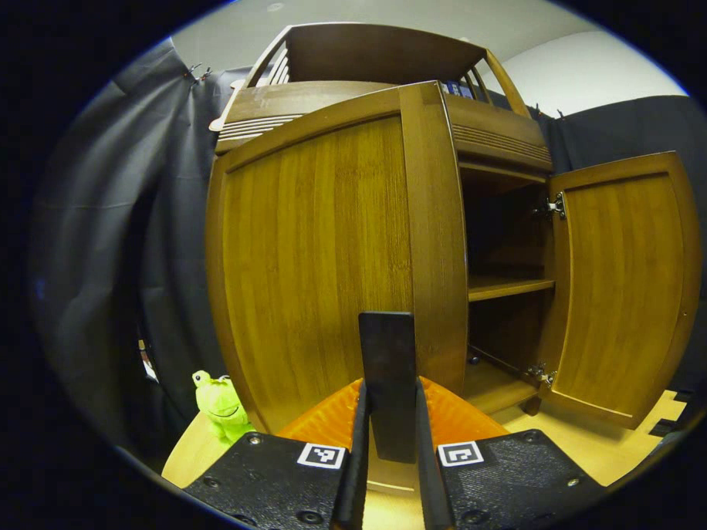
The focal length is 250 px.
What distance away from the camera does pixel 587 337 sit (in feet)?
0.807

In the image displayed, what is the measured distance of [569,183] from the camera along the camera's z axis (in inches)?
10.21

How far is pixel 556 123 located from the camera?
68.0 cm

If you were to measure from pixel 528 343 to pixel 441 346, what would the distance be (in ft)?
1.384

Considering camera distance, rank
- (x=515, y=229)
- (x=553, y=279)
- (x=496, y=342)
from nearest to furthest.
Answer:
(x=553, y=279), (x=515, y=229), (x=496, y=342)

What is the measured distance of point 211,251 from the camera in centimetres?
23.2

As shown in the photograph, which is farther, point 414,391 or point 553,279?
point 553,279

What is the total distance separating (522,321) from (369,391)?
458 mm

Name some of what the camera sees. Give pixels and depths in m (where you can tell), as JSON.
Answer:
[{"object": "brown wooden shoe cabinet", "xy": [360, 58]}, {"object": "green plush frog", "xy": [221, 404], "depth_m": 0.326}, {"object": "shelves", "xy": [510, 285], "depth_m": 0.315}]

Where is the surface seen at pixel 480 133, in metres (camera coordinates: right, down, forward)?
(0.175, -0.220, 0.276)

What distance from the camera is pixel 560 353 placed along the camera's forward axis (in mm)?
296

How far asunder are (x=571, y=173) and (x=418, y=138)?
328 millimetres

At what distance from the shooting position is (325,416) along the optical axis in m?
0.093

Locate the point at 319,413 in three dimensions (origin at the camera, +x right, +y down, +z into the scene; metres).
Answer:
(-0.018, 0.078, 0.095)

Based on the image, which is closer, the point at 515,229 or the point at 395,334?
the point at 395,334

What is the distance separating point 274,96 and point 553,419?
2.800 feet

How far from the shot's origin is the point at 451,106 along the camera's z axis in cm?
27.5

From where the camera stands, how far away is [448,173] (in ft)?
0.430
